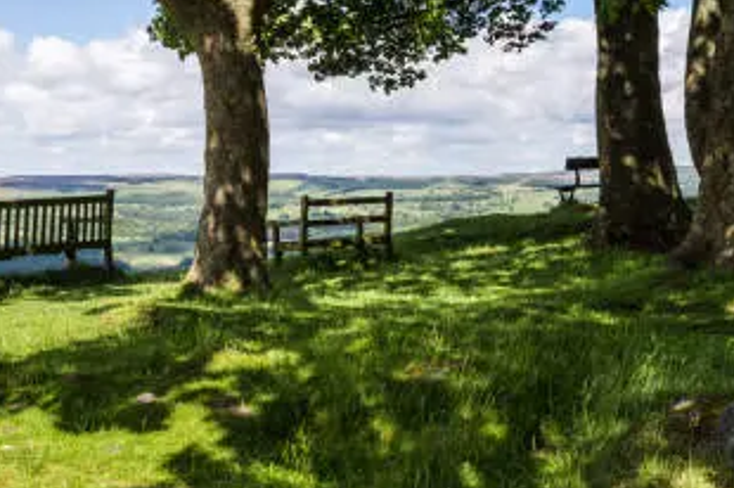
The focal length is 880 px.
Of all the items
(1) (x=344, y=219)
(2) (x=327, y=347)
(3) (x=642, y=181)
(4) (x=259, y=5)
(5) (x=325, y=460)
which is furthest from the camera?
(1) (x=344, y=219)

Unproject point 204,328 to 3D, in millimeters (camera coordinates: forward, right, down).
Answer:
(9524, -1705, 867)

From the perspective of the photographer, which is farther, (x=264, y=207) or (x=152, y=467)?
(x=264, y=207)

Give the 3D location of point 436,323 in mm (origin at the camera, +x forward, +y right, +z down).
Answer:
(9247, 734, 809)

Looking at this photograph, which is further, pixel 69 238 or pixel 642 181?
pixel 69 238

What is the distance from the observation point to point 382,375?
790 cm

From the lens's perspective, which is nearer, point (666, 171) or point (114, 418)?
point (114, 418)

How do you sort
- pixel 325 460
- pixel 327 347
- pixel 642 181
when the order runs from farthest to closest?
pixel 642 181 > pixel 327 347 > pixel 325 460

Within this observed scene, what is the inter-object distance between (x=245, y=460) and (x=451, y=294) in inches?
335

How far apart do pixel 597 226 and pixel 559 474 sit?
1230 cm

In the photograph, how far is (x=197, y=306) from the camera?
12.1 metres

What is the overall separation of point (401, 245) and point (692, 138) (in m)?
10.4

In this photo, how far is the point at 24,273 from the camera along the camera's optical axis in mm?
21964

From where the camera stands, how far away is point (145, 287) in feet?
61.6

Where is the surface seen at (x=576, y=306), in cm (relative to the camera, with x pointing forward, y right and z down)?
(1160, 277, 81)

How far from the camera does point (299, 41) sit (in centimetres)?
2204

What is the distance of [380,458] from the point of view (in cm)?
694

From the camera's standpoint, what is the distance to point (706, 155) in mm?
12851

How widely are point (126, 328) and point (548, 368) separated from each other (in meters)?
4.81

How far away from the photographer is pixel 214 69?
1455cm

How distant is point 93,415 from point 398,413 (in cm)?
264

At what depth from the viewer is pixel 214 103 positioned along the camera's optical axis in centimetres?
1468

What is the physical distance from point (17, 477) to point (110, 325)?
3354mm
